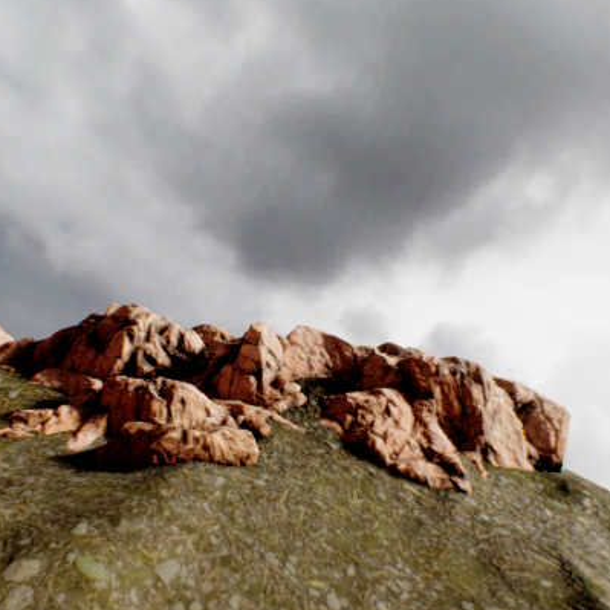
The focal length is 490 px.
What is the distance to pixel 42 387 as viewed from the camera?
47991 millimetres

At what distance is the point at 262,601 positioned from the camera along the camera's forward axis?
22916 mm

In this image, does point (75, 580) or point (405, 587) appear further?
point (405, 587)

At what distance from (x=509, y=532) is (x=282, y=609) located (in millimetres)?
22899

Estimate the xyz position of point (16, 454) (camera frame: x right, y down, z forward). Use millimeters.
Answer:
(-19986, 10621, 32845)

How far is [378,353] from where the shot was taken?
59.3 m

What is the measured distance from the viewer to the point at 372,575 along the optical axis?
1091 inches

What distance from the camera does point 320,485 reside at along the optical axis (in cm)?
3593

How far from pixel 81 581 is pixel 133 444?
13.7m

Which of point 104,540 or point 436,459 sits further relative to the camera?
point 436,459

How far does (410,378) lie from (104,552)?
38667 millimetres

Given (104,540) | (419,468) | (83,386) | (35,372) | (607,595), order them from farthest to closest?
(35,372)
(83,386)
(419,468)
(607,595)
(104,540)

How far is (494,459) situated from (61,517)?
44.4 metres

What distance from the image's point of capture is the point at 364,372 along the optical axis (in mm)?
55736

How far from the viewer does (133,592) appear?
20293mm

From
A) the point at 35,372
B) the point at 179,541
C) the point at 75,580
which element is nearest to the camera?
the point at 75,580

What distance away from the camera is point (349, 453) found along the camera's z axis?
1684 inches

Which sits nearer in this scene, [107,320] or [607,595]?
[607,595]

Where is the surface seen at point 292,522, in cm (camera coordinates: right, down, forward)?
(-75, 1419, 3012)

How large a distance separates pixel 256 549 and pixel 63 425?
855 inches

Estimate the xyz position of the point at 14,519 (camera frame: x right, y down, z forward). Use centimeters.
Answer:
(-1424, 1066, 2292)

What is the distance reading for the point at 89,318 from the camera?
60.5 m

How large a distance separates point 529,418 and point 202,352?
4172 centimetres
